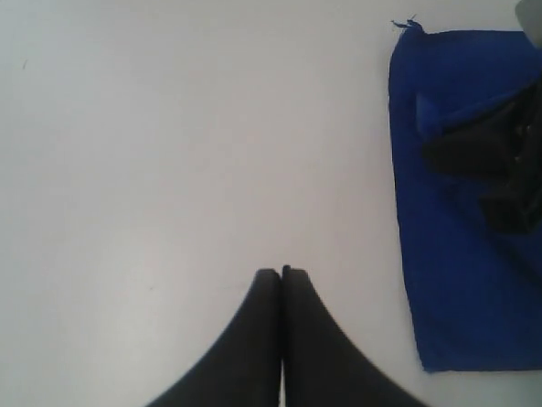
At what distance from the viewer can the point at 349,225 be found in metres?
0.373

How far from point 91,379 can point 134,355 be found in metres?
0.034

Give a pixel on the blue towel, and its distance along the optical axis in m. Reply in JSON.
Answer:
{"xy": [459, 285], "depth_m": 0.349}

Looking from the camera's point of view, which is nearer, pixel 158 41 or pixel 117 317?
pixel 117 317

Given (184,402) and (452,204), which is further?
(452,204)

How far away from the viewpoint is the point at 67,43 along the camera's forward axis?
17.30 inches

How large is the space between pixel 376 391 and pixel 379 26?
428mm

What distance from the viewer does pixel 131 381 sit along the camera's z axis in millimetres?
340

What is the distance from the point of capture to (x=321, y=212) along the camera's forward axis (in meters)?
0.378

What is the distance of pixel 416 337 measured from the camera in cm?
33.8

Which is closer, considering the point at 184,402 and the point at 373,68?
the point at 184,402

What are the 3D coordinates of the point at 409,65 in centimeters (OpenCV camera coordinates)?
(12.7, -12.7, 40.8)

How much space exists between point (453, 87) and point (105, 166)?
0.317 metres

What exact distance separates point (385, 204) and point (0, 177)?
33.4 cm

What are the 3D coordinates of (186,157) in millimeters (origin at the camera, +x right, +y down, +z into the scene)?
(-75, -41, 398)

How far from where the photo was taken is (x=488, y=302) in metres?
0.344

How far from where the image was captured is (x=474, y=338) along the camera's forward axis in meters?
0.335

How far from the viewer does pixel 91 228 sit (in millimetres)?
380
